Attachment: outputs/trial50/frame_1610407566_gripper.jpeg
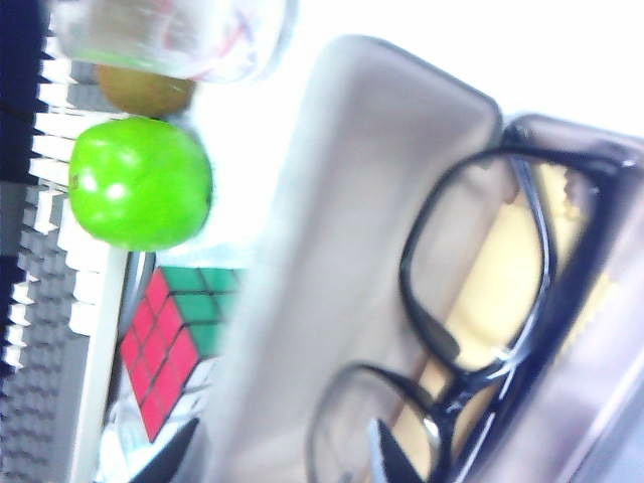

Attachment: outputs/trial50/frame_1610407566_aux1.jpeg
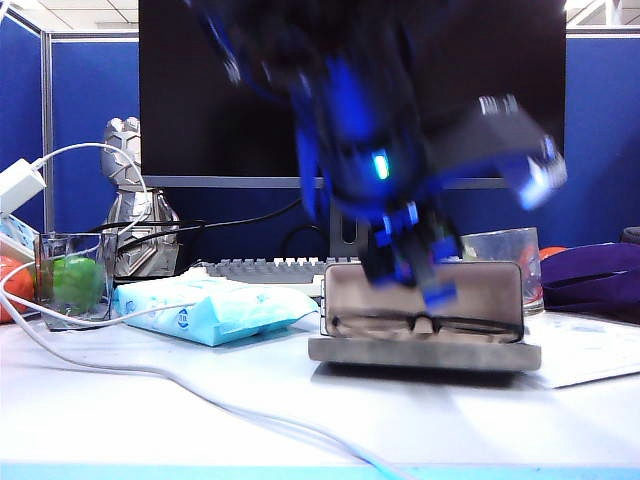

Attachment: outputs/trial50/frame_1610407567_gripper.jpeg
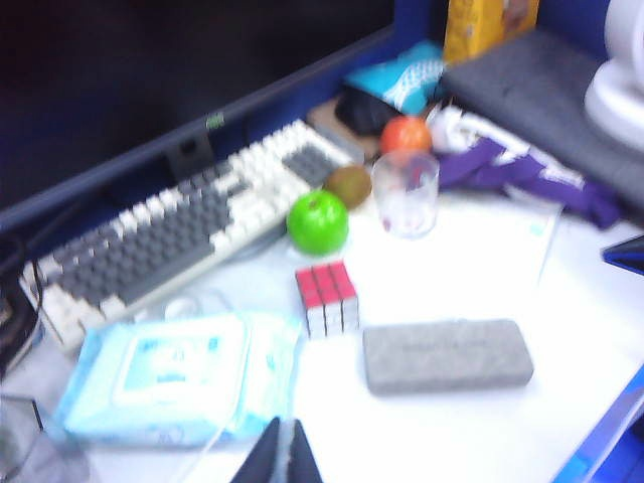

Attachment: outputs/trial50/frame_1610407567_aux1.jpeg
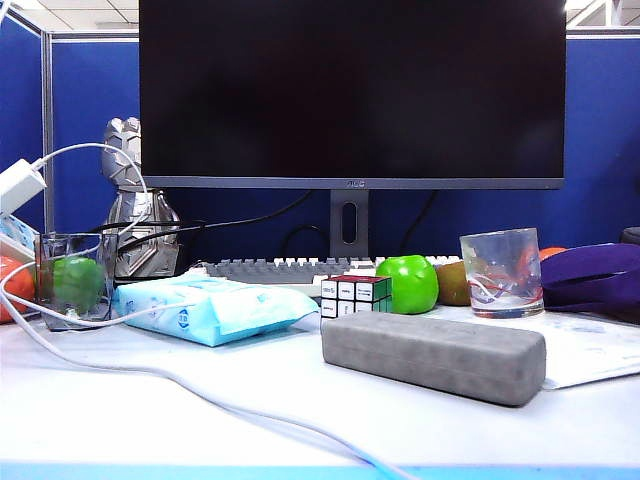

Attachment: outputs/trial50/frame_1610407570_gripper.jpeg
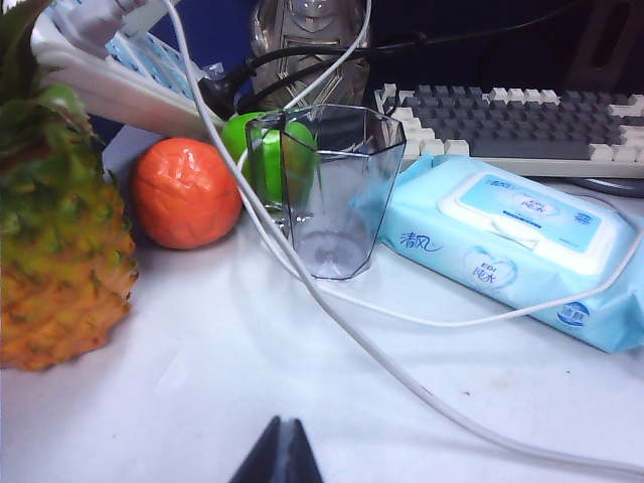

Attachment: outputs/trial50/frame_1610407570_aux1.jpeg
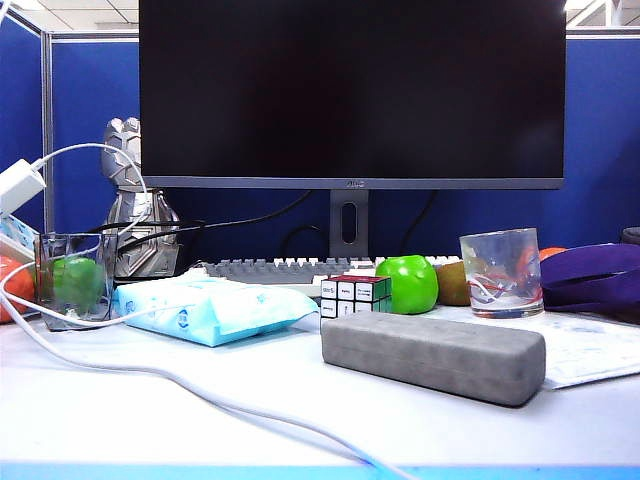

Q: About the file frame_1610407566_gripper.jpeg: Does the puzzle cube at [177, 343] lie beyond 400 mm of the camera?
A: No
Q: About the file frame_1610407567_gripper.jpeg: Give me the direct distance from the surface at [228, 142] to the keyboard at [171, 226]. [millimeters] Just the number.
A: 171
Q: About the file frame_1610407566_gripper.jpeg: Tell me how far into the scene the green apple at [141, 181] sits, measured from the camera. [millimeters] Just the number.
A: 243
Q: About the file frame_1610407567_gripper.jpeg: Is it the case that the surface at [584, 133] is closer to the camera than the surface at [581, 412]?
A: No
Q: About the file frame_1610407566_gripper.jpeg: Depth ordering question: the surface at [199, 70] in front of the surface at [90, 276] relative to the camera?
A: Yes
